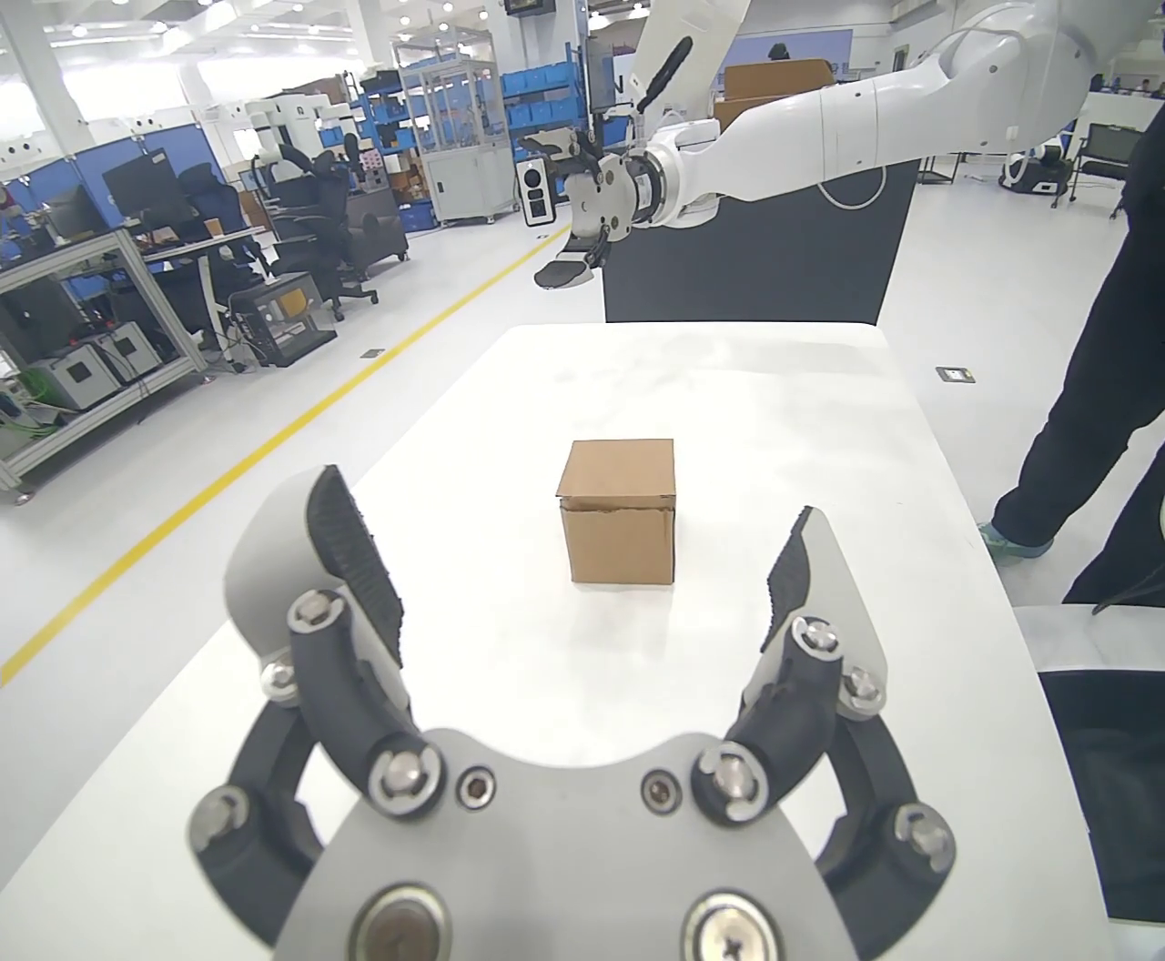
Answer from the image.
Query: Width of the small brown cardboard carton @ (616,489) please.
a: 5 cm b: 8 cm
Result: b
Query: So how far away from us is the small brown cardboard carton @ (616,489) in this picture?
a: 6 cm b: 3 cm c: 30 cm d: 14 cm
Result: c
Query: How long is the small brown cardboard carton @ (616,489)?
a: 24 cm b: 3 cm c: 11 cm d: 5 cm
Result: c
